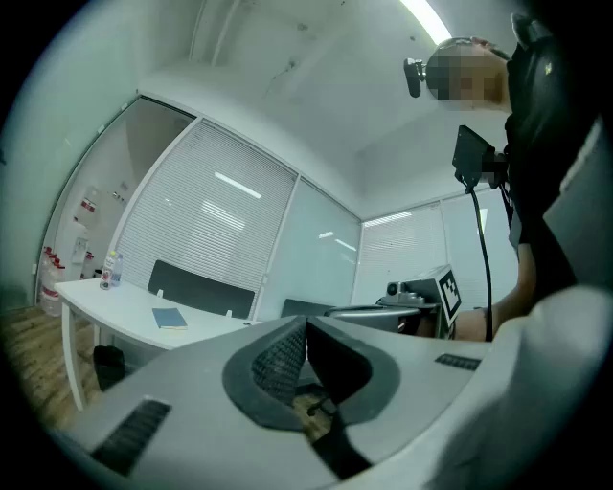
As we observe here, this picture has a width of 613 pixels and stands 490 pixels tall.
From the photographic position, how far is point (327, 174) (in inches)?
74.36

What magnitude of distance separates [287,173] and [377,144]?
2234 millimetres

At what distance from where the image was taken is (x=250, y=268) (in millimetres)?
1170

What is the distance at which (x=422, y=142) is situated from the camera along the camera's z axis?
1.713 meters

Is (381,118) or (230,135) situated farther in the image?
(381,118)

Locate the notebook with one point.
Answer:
(170, 318)

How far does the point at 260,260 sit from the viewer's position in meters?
1.230

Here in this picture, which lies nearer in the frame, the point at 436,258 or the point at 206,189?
the point at 206,189

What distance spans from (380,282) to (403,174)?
1688 millimetres

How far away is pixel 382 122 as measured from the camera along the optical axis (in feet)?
6.165

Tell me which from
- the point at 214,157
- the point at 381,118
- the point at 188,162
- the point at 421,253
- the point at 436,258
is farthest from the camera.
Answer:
the point at 381,118

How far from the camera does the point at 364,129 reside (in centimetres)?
205.0

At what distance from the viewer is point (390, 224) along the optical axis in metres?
1.883

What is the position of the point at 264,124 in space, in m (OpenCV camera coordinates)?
(-0.480, -1.429, 1.416)

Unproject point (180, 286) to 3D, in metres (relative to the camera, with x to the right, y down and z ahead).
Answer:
(-0.869, 0.302, 0.807)

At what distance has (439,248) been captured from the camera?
1283 mm

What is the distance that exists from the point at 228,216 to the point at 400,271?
191.4cm

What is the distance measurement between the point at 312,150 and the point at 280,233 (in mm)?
1325
